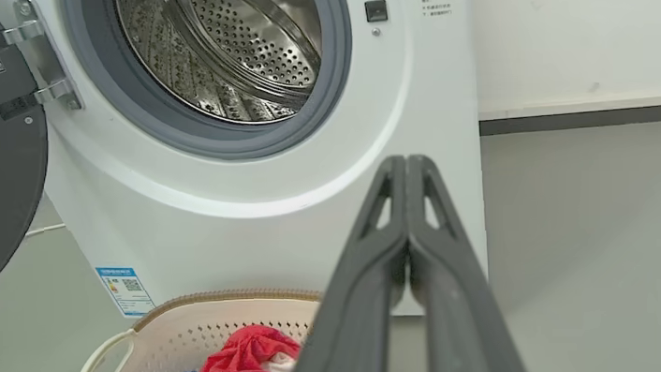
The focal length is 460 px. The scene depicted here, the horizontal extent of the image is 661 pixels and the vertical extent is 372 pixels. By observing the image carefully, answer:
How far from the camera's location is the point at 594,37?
37.13 inches

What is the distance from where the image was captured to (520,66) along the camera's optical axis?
1.025m

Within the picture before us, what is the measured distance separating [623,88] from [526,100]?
224mm

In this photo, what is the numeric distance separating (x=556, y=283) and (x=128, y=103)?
0.680 metres

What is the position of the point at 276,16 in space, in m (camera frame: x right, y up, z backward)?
(-0.103, 0.325, -0.882)

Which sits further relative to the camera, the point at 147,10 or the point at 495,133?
the point at 495,133

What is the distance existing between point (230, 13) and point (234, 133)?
37.4 cm

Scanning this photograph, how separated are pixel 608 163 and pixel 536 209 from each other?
223 mm

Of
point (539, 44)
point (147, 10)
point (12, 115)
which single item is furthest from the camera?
point (539, 44)

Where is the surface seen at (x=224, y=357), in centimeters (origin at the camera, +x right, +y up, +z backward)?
(-13.9, -22.7, -66.6)

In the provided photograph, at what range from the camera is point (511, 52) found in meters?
1.012

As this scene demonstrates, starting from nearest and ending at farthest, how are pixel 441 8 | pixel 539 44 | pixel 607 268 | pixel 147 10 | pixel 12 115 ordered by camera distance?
pixel 441 8, pixel 12 115, pixel 607 268, pixel 147 10, pixel 539 44

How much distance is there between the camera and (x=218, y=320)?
68.5 cm

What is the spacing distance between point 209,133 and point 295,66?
0.346 metres

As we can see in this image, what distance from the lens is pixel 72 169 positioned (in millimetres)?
677

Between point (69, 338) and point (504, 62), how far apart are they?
1.034m

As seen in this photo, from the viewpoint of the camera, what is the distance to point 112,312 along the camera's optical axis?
92.9cm

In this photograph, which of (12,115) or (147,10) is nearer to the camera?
(12,115)

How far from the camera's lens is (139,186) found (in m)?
0.675

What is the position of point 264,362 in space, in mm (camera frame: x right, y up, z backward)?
(-87, -236, -667)

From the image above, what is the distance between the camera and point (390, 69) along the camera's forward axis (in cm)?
50.3

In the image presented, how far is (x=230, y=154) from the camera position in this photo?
2.047ft
